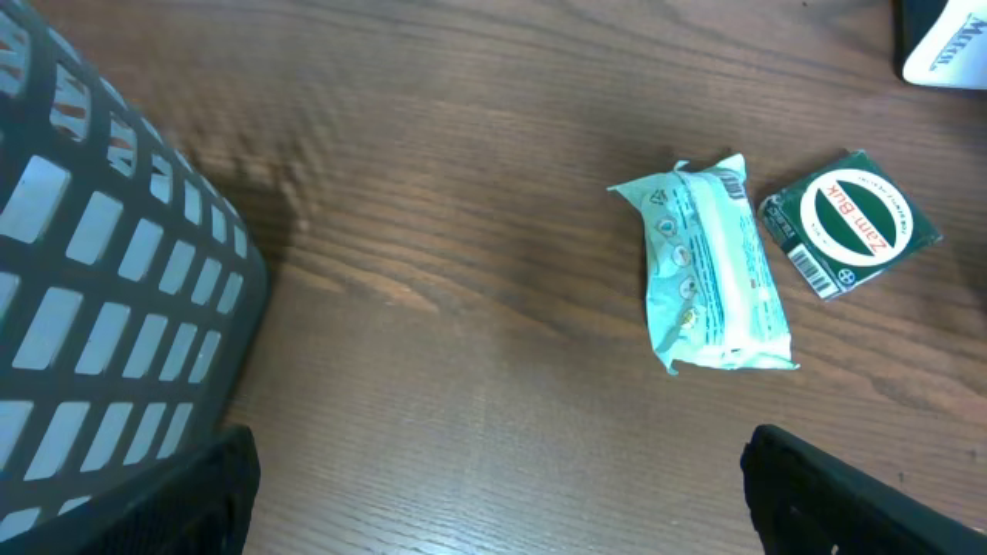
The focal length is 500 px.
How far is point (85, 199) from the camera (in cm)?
15.9
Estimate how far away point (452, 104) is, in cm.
34.0
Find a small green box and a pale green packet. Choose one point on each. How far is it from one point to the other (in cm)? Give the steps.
Small green box: at (848, 225), depth ≈ 26.5 cm
Pale green packet: at (717, 326), depth ≈ 24.7 cm
Difference in the image plane ≈ 9.4 cm
Depth difference = 26.5 − 24.7 = 1.8 cm
Total distance = √(difference in the image plane² + depth difference²) = √(9.4² + 1.8²) = 9.6 cm
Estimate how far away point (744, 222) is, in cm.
26.2
